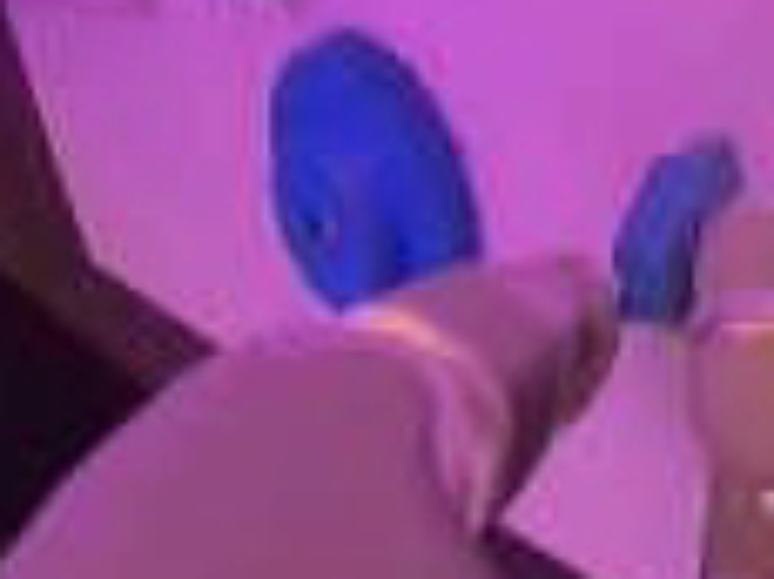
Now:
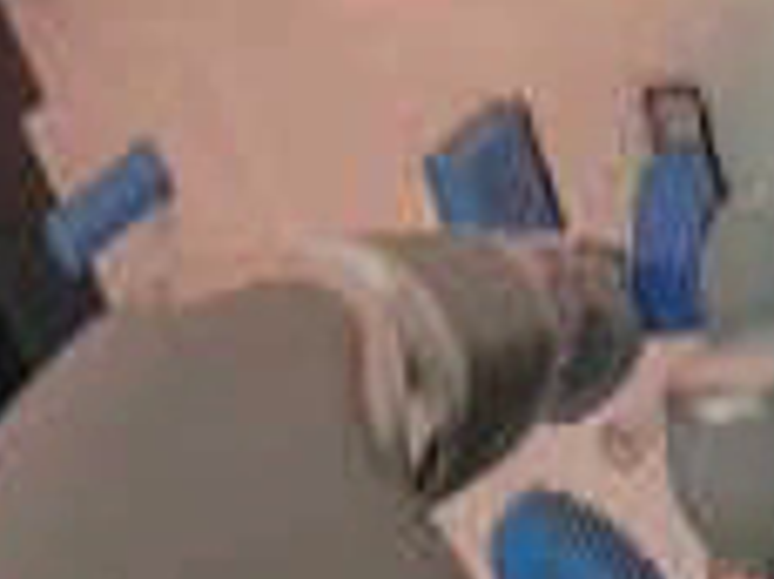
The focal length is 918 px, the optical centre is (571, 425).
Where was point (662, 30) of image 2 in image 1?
out of view
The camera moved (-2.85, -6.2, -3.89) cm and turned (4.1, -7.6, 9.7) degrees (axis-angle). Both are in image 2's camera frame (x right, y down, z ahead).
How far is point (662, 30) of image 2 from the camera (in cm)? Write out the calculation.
Same point in image 1: out of view, so can't triangulate
Depth by eye ≈ 13.4 cm
